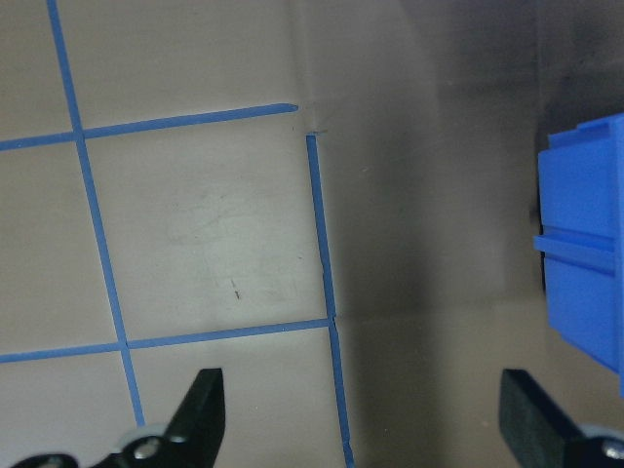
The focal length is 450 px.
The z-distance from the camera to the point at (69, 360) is 522 mm.
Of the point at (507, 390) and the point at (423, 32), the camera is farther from the point at (423, 32).
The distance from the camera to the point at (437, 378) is 519 mm.
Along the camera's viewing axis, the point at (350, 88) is 460 mm out.
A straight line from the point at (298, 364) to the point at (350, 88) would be 309 mm long.
